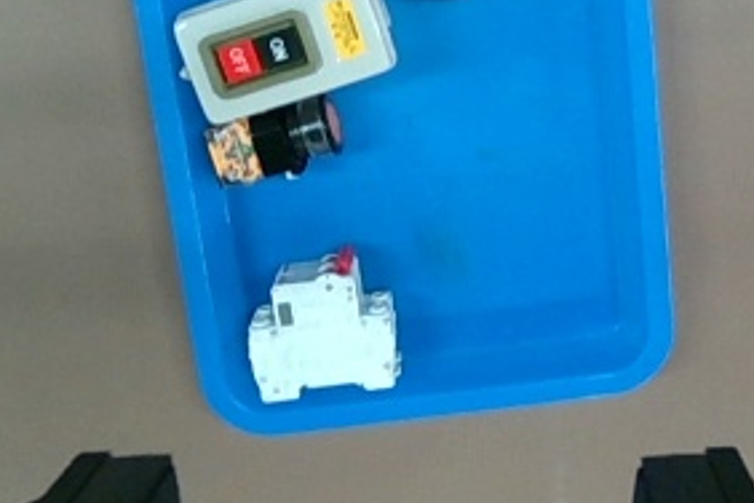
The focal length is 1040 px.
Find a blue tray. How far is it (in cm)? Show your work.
Position in the image: (493, 191)
Edges: (159, 135), (657, 85)
Size in pixels = √((657 - 159)² + (135 - 85)²) = 501 px
True size ≈ 26.2 cm
Depth = focal length × true size / size in pixels = 1040 × 26.2 / 501 = 54.4 cm
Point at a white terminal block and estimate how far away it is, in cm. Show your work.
Position in the image: (308, 36)
Edges: (186, 74), (387, 9)
Size in pixels = √((387 - 186)² + (74 - 9)²) = 211 px
True size ≈ 10.3 cm
Depth = focal length × true size / size in pixels = 1040 × 10.3 / 211 = 50.8 cm
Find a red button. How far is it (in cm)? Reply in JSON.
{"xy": [236, 57], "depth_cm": 50.8}
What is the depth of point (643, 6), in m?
0.539
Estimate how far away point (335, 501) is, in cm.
62.1
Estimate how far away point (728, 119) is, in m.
0.584
